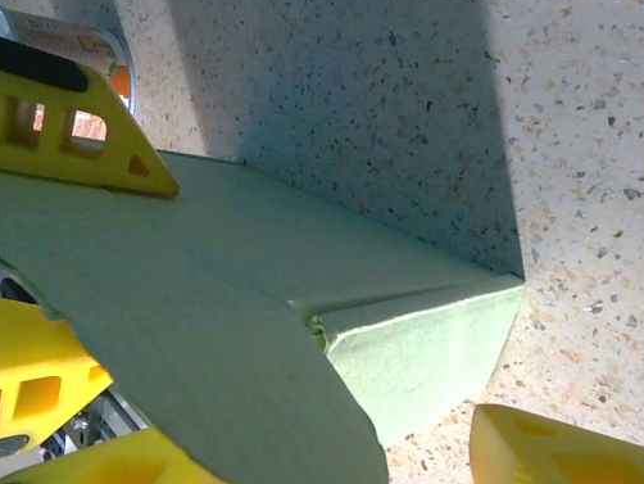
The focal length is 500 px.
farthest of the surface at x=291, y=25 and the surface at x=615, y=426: surface at x=291, y=25
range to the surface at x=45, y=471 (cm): 6.9
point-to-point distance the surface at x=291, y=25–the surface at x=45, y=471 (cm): 19.4
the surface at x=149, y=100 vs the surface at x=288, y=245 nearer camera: surface at x=288, y=245
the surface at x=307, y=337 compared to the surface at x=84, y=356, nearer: surface at x=307, y=337
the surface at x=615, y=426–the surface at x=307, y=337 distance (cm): 11.5
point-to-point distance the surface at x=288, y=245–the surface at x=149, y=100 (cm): 21.5
